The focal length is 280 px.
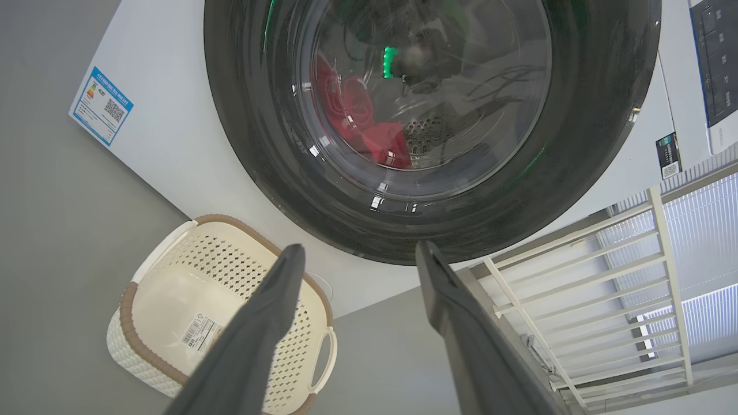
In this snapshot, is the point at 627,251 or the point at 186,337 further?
the point at 627,251

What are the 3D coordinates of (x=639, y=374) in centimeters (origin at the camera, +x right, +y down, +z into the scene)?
(152.0, 96.6, 147.6)

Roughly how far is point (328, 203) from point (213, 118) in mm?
187

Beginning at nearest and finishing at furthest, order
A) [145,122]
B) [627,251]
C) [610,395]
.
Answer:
[145,122], [627,251], [610,395]

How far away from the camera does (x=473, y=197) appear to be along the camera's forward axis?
0.36m

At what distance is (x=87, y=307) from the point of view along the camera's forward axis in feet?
1.06

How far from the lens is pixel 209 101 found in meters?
0.35

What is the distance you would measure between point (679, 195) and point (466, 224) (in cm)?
137.0

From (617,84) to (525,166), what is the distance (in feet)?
0.38

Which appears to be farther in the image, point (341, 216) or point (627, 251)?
point (627, 251)

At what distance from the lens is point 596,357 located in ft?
4.84

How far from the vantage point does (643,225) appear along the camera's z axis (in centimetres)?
116.5

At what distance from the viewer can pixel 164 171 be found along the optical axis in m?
0.42

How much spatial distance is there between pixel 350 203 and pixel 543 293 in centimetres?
138.9

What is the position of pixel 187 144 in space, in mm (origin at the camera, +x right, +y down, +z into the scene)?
(-255, -82, 388)

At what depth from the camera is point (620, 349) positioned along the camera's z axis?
1.42 metres

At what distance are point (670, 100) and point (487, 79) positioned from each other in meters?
0.21

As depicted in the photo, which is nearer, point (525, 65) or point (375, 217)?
point (525, 65)

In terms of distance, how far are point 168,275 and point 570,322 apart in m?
1.74

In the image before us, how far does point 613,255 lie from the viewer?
1.24 m

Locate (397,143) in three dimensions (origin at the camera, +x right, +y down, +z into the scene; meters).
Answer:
(0.042, -0.086, 0.408)

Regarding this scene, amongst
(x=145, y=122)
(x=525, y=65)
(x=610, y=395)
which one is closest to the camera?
(x=525, y=65)

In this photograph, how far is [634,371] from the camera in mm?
1474
